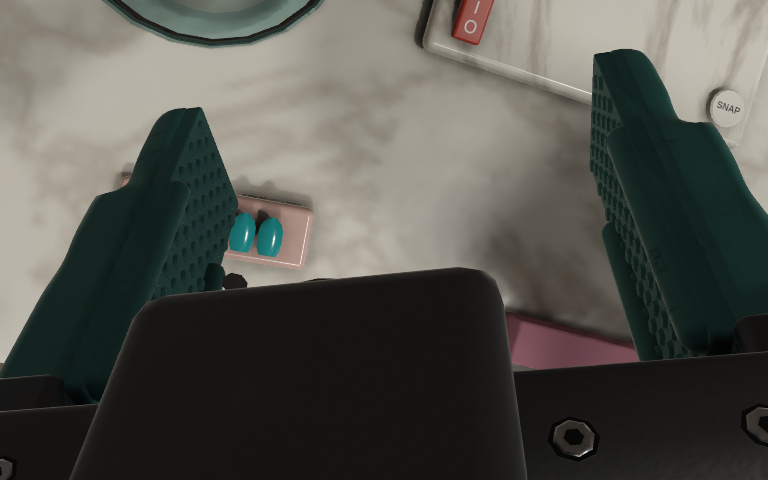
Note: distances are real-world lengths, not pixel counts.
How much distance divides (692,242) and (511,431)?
2.52 inches

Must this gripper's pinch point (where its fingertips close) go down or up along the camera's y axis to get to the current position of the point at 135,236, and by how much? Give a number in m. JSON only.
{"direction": "down", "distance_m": 0.023}

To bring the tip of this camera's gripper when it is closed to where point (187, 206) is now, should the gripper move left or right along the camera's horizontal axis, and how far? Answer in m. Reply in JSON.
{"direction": "left", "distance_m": 0.042}

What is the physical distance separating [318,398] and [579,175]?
38.3cm

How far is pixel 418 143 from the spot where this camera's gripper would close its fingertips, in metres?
0.235

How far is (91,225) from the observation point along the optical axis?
0.124 m

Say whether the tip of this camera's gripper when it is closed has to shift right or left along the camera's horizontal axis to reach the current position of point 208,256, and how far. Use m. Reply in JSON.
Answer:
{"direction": "left", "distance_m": 0.040}

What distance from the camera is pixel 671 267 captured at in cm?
9.6

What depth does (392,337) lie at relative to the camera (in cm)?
5.2

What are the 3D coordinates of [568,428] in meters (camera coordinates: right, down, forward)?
(0.018, 0.018, 0.068)

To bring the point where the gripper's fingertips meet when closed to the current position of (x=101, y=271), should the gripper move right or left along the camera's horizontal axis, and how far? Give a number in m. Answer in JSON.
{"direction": "left", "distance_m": 0.050}

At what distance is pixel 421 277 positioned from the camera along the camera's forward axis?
5.6 cm

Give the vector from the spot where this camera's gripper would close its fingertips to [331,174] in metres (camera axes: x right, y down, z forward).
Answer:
(-0.032, -0.012, 0.226)

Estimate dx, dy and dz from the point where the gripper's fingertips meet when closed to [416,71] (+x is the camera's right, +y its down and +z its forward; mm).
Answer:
(14, -69, 228)

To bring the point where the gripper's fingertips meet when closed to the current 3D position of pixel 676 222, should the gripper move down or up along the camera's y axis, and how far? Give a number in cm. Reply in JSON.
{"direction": "down", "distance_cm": 2.1}

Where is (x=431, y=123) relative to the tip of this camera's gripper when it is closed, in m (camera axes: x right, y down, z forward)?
(0.023, -0.041, 0.233)

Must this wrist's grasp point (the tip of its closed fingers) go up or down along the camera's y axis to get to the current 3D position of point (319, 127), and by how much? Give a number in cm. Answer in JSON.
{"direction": "up", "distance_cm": 3.7}

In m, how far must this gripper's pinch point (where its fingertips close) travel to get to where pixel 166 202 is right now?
0.055

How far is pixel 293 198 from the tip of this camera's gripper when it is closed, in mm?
230

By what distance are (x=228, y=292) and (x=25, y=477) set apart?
0.119 ft
